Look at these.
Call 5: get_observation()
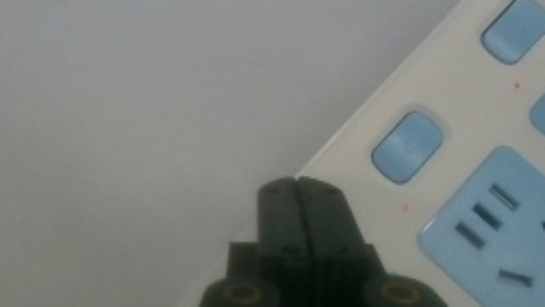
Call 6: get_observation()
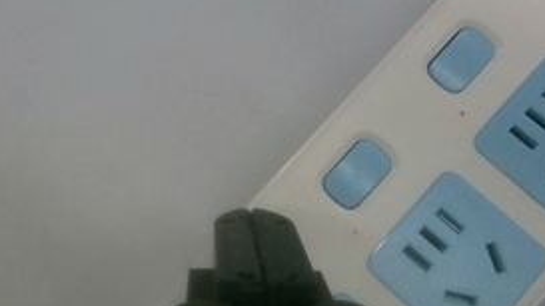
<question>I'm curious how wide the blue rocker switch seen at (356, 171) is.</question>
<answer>1.1 centimeters</answer>
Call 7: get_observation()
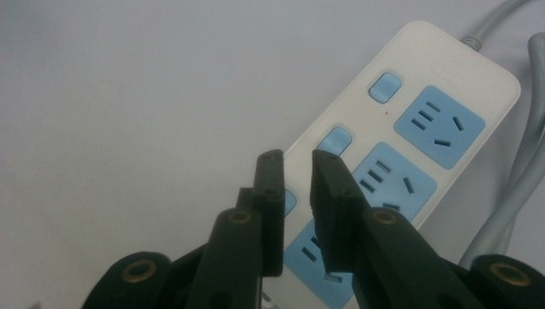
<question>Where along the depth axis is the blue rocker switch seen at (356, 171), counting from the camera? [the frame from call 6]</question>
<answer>11.3 centimeters</answer>
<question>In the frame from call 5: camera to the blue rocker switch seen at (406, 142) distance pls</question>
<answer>11.9 centimeters</answer>
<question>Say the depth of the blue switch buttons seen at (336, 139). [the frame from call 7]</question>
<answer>14.2 centimeters</answer>
